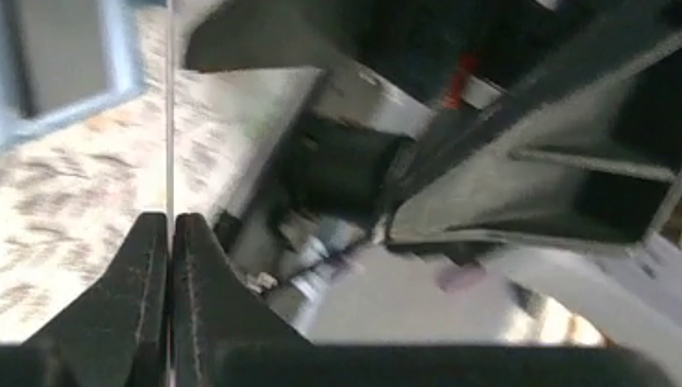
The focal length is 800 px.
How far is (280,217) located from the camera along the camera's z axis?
1.671ft

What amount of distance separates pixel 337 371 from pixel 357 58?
25.8cm

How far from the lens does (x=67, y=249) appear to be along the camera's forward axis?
37.3cm

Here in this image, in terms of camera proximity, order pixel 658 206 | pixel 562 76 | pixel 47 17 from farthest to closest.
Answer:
pixel 47 17 > pixel 658 206 > pixel 562 76

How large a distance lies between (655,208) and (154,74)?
262 millimetres

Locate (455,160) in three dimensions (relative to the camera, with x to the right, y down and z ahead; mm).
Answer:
(24, -8, 184)

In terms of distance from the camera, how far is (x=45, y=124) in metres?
0.340

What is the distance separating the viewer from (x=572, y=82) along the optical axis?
190mm

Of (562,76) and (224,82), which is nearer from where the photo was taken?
(562,76)

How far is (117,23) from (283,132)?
16.6cm

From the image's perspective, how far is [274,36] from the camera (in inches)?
10.02

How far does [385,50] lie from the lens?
0.279 metres

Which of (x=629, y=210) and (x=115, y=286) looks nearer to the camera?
(x=115, y=286)

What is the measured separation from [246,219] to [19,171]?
0.169 meters

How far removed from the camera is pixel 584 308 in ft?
1.527

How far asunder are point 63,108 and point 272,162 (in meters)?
0.176

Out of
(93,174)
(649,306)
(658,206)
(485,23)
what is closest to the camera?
(658,206)

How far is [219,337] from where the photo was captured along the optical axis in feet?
0.278

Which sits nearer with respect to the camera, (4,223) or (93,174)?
(4,223)

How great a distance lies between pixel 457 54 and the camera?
261 mm

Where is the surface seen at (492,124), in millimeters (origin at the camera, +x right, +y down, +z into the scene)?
(33, -16, 187)

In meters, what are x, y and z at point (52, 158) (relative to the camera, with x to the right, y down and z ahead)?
(-0.134, -0.016, 0.355)

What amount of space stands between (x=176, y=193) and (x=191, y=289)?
0.344 metres
